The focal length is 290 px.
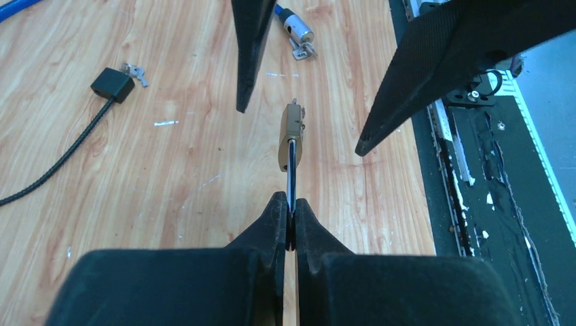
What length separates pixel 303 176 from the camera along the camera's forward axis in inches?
12.59

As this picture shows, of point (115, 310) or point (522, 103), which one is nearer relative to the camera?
point (115, 310)

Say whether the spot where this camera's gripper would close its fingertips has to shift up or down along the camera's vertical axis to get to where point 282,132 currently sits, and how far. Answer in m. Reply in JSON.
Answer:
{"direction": "up", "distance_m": 0.036}

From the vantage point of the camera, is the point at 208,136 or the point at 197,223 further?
the point at 208,136

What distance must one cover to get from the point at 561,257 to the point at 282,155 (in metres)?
0.338

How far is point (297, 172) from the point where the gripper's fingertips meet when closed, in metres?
0.173

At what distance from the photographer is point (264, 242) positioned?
0.281 feet

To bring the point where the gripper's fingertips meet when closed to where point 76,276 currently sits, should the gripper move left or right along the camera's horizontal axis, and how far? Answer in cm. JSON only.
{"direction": "left", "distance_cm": 2.4}

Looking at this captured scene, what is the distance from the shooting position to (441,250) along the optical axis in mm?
317

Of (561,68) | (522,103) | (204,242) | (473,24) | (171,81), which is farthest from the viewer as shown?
(561,68)

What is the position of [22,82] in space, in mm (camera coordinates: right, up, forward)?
(-316, 97, 338)

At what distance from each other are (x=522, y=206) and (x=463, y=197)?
0.066 m

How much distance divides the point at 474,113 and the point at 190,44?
0.386 meters

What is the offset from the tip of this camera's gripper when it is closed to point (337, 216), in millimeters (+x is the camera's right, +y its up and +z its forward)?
(47, -34, 155)

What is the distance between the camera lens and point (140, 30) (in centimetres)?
39.0

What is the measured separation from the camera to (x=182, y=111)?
1.123 feet

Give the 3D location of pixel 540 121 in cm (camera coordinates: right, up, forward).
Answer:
(32.8, 5.9, 38.4)

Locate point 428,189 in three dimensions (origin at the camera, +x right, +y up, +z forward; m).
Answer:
(0.160, -0.028, 0.345)

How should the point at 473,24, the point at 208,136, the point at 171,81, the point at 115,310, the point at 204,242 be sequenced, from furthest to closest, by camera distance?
1. the point at 171,81
2. the point at 208,136
3. the point at 204,242
4. the point at 473,24
5. the point at 115,310

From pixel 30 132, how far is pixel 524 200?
0.552 meters

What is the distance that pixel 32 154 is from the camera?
0.302m

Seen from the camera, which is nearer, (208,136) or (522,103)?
(208,136)

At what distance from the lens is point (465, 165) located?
0.347 m

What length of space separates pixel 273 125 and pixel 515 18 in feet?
0.895

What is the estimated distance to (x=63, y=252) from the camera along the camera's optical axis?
0.265 metres

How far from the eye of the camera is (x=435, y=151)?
369 mm

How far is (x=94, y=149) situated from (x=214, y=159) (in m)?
0.128
